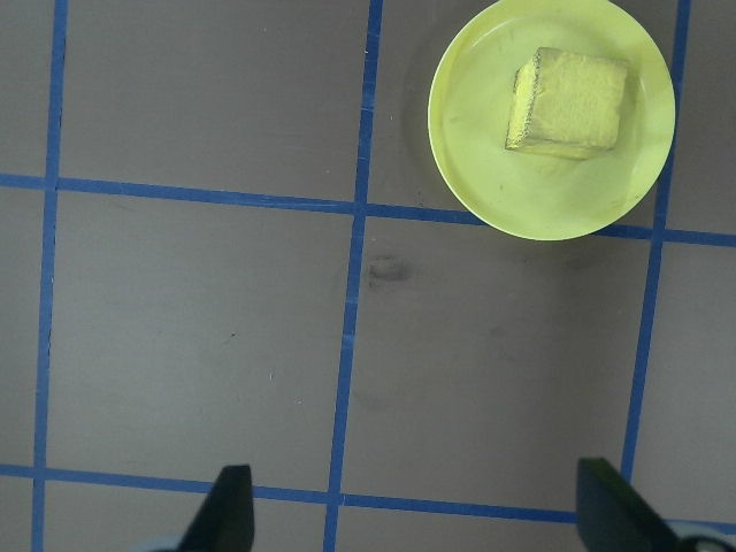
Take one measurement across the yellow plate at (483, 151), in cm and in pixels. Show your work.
Physical size ≈ 18.5 cm
Edges: (428, 120), (675, 120)
Size in pixels = 675 − 428 = 247 px
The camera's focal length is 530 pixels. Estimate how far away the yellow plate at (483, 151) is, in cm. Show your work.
Depth = focal length × physical size / size in pixels = 530 × 18.5 / 247 = 39.7 cm
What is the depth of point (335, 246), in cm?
42.2
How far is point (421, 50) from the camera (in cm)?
40.9
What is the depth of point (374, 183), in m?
0.42
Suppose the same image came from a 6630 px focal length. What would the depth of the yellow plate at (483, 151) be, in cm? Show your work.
Depth = focal length × physical size / size in pixels = 6630 × 18.5 / 247 = 496.6 cm
